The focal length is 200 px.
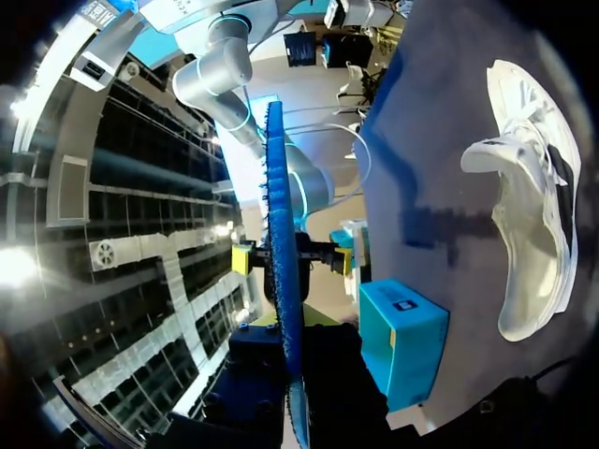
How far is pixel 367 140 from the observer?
0.734m

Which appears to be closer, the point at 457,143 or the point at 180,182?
the point at 457,143

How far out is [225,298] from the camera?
17.923 ft

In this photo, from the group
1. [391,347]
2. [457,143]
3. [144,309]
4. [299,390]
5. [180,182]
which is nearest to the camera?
[299,390]

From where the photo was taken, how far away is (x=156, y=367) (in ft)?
8.554

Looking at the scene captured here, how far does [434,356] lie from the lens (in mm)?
304

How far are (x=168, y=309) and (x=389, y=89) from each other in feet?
16.398

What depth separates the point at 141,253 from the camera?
3170 mm

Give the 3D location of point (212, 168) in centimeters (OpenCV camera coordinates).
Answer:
(-271.6, -193.2, 574.7)

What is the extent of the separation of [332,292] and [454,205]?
246.3 centimetres

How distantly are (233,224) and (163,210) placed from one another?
9.303 ft

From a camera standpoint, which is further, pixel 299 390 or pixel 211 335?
pixel 211 335

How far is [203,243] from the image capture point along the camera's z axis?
509.2 cm

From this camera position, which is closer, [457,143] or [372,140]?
[457,143]

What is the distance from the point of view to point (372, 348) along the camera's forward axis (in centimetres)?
66.0

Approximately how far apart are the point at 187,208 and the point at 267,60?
4104 millimetres

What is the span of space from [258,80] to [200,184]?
158.13 inches

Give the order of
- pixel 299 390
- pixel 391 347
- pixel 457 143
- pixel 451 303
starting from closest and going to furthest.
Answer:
pixel 299 390 < pixel 457 143 < pixel 451 303 < pixel 391 347

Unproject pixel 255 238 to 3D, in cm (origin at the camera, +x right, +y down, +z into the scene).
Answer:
(-52.5, 11.4, 246.2)

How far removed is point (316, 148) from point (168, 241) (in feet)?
12.838

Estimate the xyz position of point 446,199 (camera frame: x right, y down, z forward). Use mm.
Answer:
(301, -59, 314)

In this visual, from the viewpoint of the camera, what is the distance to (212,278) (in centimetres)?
521.9

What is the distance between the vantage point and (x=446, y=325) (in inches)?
11.99
